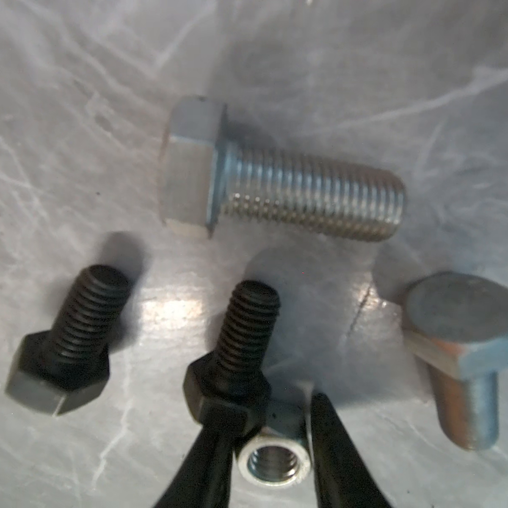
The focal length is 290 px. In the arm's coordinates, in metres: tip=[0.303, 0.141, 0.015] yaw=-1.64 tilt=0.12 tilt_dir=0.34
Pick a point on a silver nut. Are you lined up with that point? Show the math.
Silver nut: pixel (274, 462)
Where the gripper would land: (270, 409)
Error right in the picture ~ 0.002 m
Error up in the picture ~ -0.012 m
Picture right, in the arm's axes = (cos(yaw), sin(yaw)) = (cos(-1.64), sin(-1.64)) = (-0.069, -0.998)
Picture up, in the arm's axes = (-sin(yaw), cos(yaw)) = (0.998, -0.069)
Move = error right * picture right + error up * picture up = 0.002 * (-0.069, -0.998) + (-0.012) * (0.998, -0.069) = (-0.012, -0.001) m
New position = tip + move = (0.303, 0.141) + (-0.012, -0.001) = (0.291, 0.140) m
Length of the move = sqrt((-0.012)**2 + (-0.001)**2) = 0.012 m
Lined up (within 0.02 m)? 0.012 < 0.02, so yes
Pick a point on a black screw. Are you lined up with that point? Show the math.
Black screw: pixel (231, 352)
Where the gripper would land: (270, 409)
Error right in the picture ~ -0.009 m
Error up in the picture ~ 0.030 m
Picture right, in the arm's axes = (cos(yaw), sin(yaw)) = (cos(-1.64), sin(-1.64)) = (-0.069, -0.998)
Picture up, in the arm's axes = (-sin(yaw), cos(yaw)) = (0.998, -0.069)
Move = error right * picture right + error up * picture up = -0.009 * (-0.069, -0.998) + 0.030 * (0.998, -0.069) = (0.031, 0.007) m
New position = tip + move = (0.303, 0.141) + (0.031, 0.007) = (0.334, 0.148) m
Length of the move = sqrt(0.031**2 + 0.007**2) = 0.032 m
Lined up (within 0.02 m)? 0.032 >= 0.02, so no
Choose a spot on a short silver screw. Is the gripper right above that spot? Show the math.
Short silver screw: pixel (465, 352)
Where the gripper would land: (270, 409)
Error right in the picture ~ 0.043 m
Error up in the picture ~ 0.039 m
Picture right, in the arm's axes = (cos(yaw), sin(yaw)) = (cos(-1.64), sin(-1.64)) = (-0.069, -0.998)
Picture up, in the arm's axes = (-sin(yaw), cos(yaw)) = (0.998, -0.069)
Move = error right * picture right + error up * picture up = 0.043 * (-0.069, -0.998) + 0.039 * (0.998, -0.069) = (0.036, -0.046) m
New position = tip + move = (0.303, 0.141) + (0.036, -0.046) = (0.339, 0.095) m
Length of the move = sqrt(0.036**2 + (-0.046)**2) = 0.058 m
Lined up (within 0.02 m)? 0.058 >= 0.02, so no
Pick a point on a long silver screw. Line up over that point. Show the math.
Long silver screw: pixel (280, 176)
Where the gripper would land: (270, 409)
Error right in the picture ~ 0.003 m
Error up in the picture ~ 0.073 m
Picture right, in the arm's axes = (cos(yaw), sin(yaw)) = (cos(-1.64), sin(-1.64)) = (-0.069, -0.998)
Picture up, in the arm's axes = (-sin(yaw), cos(yaw)) = (0.998, -0.069)
Move = error right * picture right + error up * picture up = 0.003 * (-0.069, -0.998) + 0.073 * (0.998, -0.069) = (0.073, -0.008) m
New position = tip + move = (0.303, 0.141) + (0.073, -0.008) = (0.376, 0.133) m
Length of the move = sqrt(0.073**2 + (-0.008)**2) = 0.073 m
Lined up already (within 0.02 m)? 0.073 >= 0.02, so no
